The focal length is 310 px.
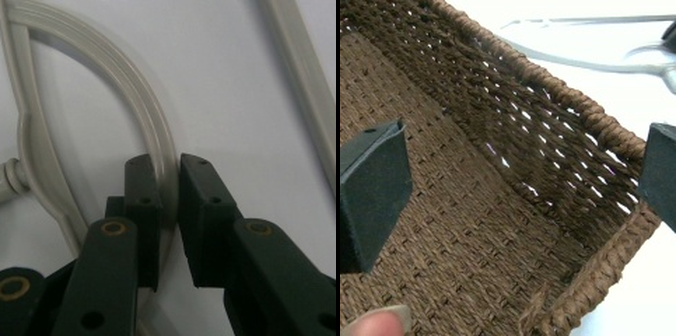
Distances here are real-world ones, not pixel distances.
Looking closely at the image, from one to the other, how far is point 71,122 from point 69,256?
44 millimetres

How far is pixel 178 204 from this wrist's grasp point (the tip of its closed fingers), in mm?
18

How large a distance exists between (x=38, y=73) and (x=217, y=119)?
66 mm

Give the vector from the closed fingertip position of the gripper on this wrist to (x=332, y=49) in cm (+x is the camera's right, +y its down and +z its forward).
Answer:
(6.5, -5.1, 0.9)

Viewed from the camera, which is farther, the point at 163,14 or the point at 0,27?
the point at 163,14

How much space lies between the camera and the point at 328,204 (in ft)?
0.323

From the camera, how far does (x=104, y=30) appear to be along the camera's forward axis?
97mm

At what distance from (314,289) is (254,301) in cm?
1.4

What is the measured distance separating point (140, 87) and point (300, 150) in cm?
5.4

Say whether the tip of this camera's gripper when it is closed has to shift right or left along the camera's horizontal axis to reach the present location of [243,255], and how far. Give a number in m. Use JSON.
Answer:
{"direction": "right", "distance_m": 0.018}

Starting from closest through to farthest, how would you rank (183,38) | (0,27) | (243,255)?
(243,255)
(0,27)
(183,38)

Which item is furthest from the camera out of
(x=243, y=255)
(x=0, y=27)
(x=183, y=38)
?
(x=183, y=38)

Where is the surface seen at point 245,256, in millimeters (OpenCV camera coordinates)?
(16, 18, 64)

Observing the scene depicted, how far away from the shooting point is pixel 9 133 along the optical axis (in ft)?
0.318

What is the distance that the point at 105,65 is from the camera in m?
0.096

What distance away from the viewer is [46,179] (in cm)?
9.1

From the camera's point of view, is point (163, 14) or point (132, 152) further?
point (163, 14)

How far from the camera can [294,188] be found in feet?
0.323

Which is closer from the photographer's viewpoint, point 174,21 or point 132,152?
point 132,152

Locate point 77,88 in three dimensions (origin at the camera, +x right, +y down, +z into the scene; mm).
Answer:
(-30, -26, 98)

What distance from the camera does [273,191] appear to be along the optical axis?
0.099 metres

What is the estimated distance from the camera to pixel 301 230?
0.098m

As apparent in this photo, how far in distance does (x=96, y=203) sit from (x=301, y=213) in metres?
0.064

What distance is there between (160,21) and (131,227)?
3.34 inches

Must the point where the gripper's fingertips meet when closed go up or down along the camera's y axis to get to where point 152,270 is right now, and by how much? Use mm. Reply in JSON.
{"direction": "down", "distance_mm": 19}

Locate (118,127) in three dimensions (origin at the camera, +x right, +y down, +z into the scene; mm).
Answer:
(-16, -13, 97)

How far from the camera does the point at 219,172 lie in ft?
0.335
